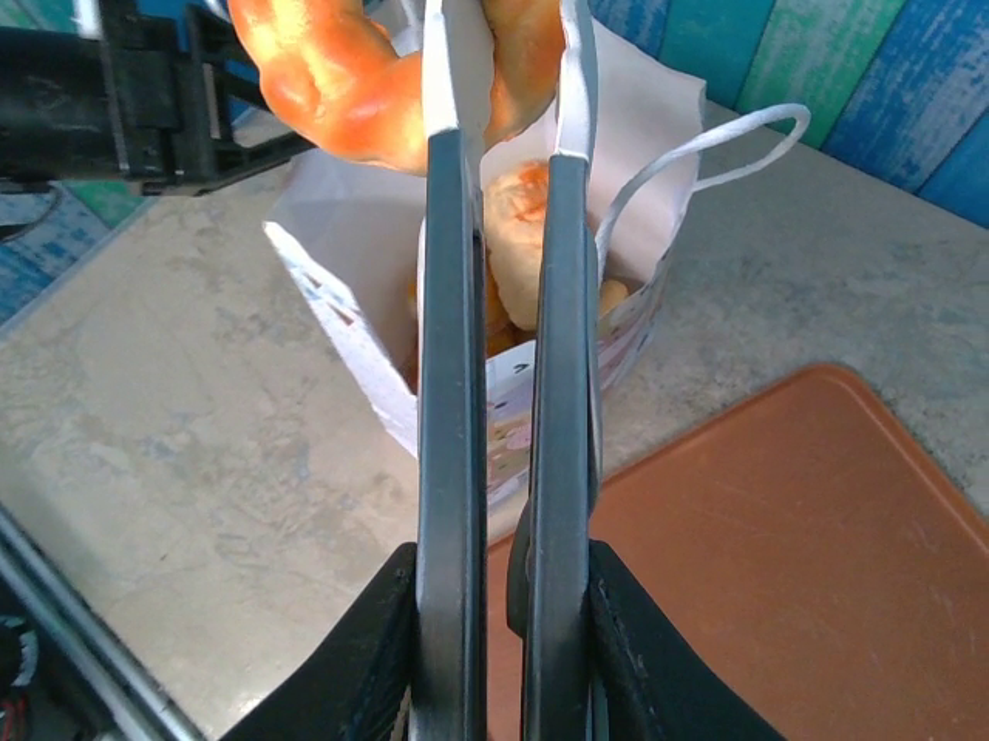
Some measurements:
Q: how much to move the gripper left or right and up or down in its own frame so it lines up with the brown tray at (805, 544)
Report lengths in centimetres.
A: 21.9 cm to the right and 24.1 cm down.
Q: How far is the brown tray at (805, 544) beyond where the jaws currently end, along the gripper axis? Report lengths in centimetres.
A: Approximately 25.7 cm.
